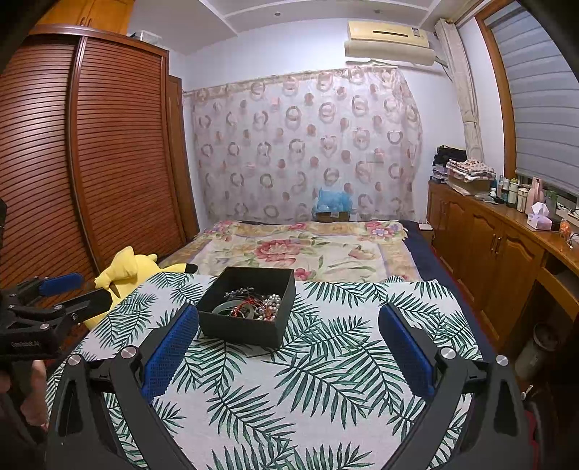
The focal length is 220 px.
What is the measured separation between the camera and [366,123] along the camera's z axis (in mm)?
1765

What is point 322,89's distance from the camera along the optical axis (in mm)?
1712

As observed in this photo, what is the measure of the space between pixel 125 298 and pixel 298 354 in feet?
1.356

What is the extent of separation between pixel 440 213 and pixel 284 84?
1.892 metres

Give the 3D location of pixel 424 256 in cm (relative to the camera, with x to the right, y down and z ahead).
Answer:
(70.8, 6.8, 100.9)

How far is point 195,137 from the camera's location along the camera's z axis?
6.890ft

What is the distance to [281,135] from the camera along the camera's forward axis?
1.965 meters

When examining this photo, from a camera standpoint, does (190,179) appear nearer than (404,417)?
No

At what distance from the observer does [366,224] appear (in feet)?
4.766

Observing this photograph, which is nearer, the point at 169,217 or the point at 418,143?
the point at 169,217

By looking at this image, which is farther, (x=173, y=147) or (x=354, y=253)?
(x=173, y=147)

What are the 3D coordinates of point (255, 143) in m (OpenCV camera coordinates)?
(-0.328, -0.994, 2.032)

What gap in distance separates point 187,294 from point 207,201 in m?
2.161

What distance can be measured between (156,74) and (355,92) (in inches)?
65.91

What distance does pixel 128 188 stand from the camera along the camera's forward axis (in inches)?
36.76

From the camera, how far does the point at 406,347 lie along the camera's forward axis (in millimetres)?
78

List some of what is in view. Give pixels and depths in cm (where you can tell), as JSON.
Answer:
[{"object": "yellow plush toy", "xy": [130, 269], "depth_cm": 65.4}, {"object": "open black box", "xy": [246, 325], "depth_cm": 27.9}, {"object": "palm-leaf cloth", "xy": [308, 391], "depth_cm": 22.3}, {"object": "wooden cabinet", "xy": [489, 242]}]

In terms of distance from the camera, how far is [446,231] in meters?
1.549
